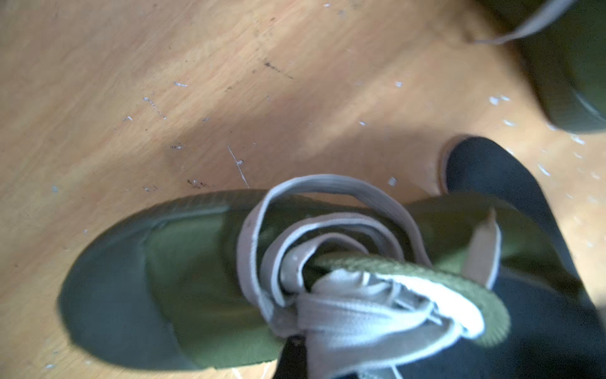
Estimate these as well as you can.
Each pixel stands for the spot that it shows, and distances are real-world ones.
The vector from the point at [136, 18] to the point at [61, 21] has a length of 2.4 inches.
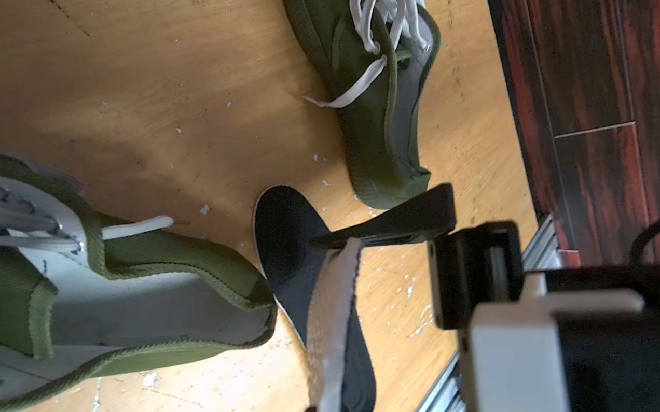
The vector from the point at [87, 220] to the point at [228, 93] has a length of 6.7 inches.
